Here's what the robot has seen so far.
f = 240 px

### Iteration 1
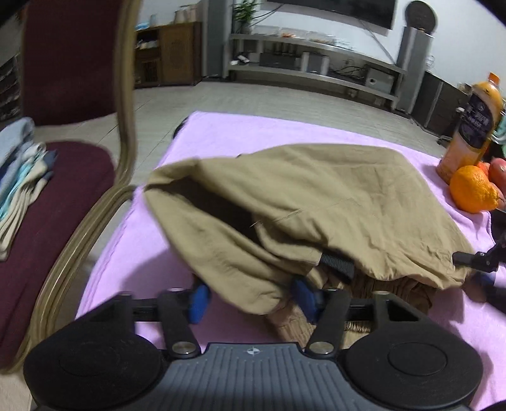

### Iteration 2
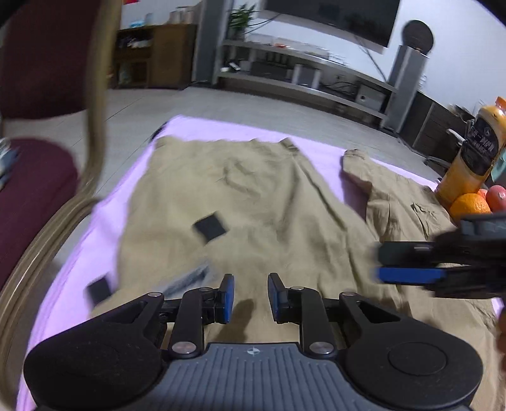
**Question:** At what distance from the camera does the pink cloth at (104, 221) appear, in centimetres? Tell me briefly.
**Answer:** I'd estimate 23 cm.

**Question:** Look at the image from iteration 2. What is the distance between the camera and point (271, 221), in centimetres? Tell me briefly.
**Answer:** Somewhere near 26 cm.

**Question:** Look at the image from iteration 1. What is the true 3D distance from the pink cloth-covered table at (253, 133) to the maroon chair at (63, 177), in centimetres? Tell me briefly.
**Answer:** It comes to 34 cm.

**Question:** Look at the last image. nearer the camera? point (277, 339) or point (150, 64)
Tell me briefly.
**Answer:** That would be point (277, 339).

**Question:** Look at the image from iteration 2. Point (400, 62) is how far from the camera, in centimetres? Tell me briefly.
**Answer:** Approximately 152 cm.

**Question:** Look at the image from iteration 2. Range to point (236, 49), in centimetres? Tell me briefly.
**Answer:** 167 cm or so.

